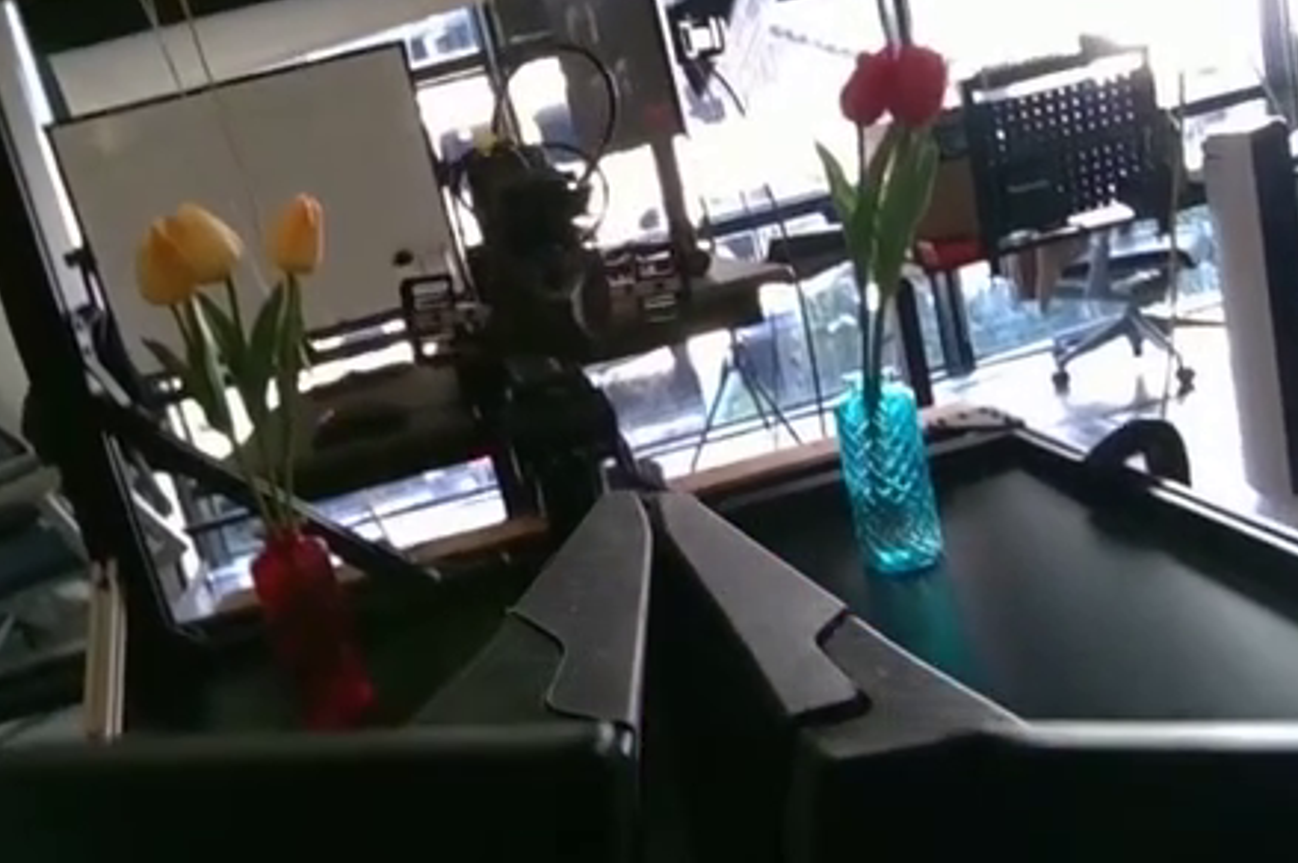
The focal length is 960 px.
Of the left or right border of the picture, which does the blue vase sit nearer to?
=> Right
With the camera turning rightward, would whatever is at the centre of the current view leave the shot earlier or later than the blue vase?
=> Earlier
